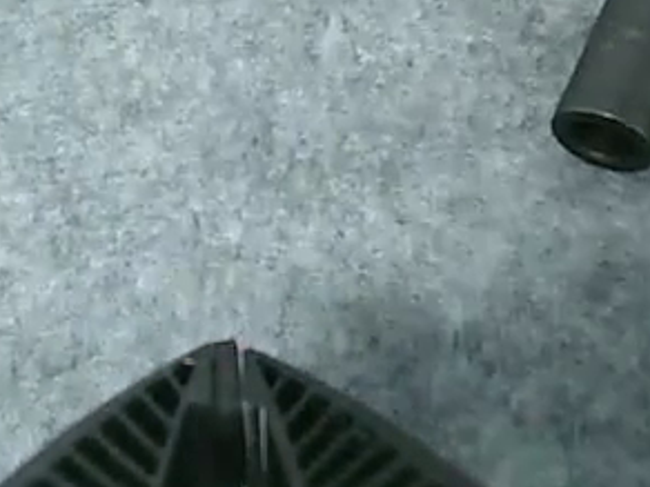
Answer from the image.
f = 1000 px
At what distance from the camera does the loose sleeve at <633, 61> appear in meters? Roughly is fine. Reply in plain English. Estimated at 0.16 metres.
So how far is the spot at <279, 50> from the loose sleeve at <633, 61> in meters? Roughly is fine. Reply in plain English. Roughly 0.06 metres in a straight line.
Less than 0.37 metres between the lens and the spot at <18, 390>? Return a boolean. true
Please report the distance between the lens and the spot at <332, 154>. Use meters. Roughly is fine. Reply in plain English. Roughly 0.18 metres.
Less than 0.1 metres from the camera: is that where the spot at <81, 307> is? Return a boolean. false
What's the z-distance of the spot at <194, 452> from the camera in meters? Roughly is fine. Reply in plain English. It's roughly 0.12 metres from the lens.
Give me the depth of the spot at <268, 63>. Use meters. Roughly is fine. Reply in plain English. That's 0.19 metres.
